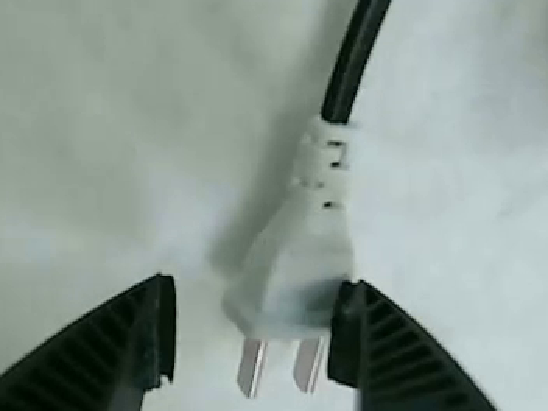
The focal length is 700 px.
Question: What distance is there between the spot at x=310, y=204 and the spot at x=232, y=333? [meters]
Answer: Looks like 0.035 meters.

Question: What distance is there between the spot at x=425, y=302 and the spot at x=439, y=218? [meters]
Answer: Looks like 0.018 meters.

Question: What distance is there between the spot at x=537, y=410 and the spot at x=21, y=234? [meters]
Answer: Looks like 0.111 meters.

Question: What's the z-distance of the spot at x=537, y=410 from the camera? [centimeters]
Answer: The depth is 15.1 centimeters.

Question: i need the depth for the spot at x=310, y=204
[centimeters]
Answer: 12.0 centimeters, roughly.

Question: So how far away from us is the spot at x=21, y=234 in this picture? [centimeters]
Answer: Approximately 12.7 centimeters.

